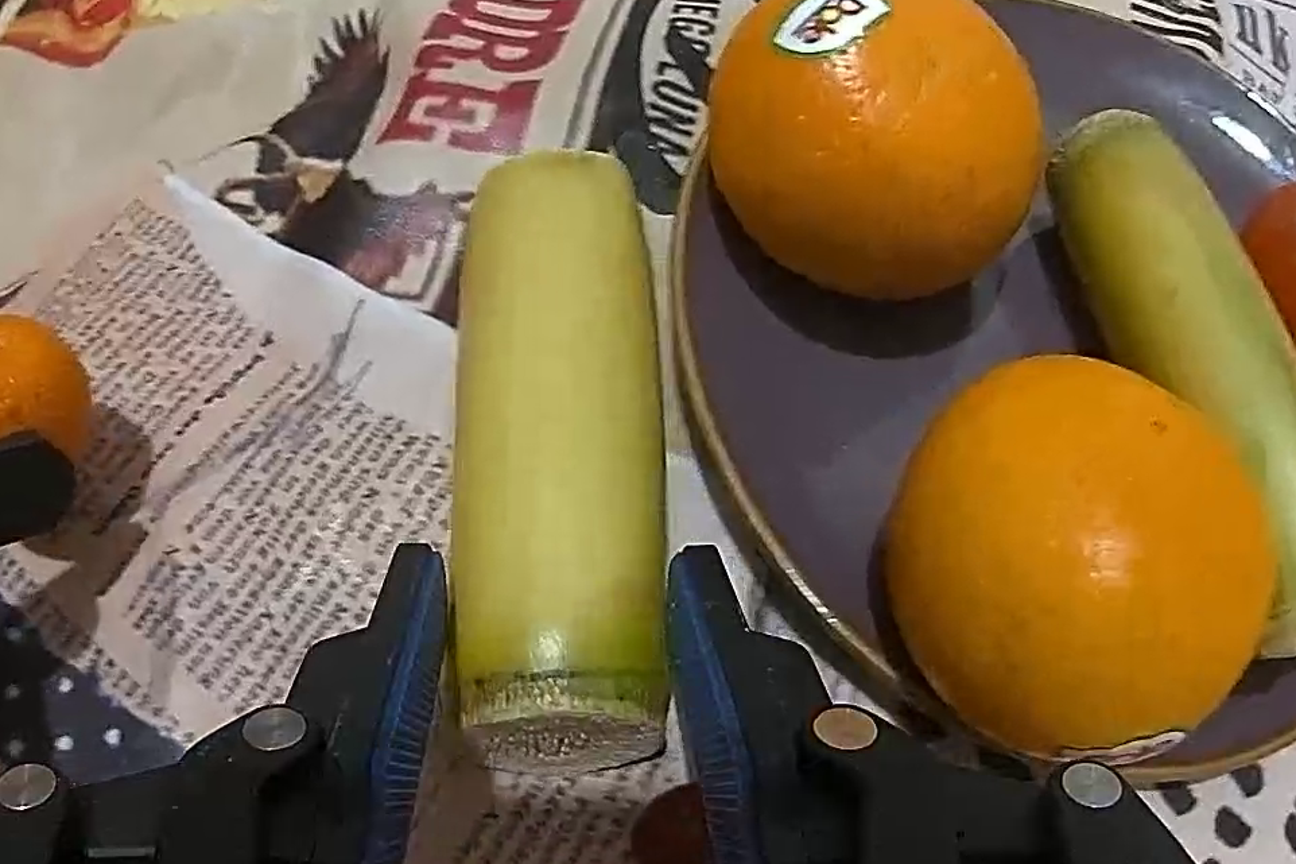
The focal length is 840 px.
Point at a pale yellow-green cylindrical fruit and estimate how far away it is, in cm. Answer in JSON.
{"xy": [559, 485], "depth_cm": 11.2}
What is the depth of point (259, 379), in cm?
17.2
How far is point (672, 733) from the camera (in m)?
0.123
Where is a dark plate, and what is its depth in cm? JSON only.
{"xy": [814, 394], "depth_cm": 14.9}
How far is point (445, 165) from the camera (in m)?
0.189
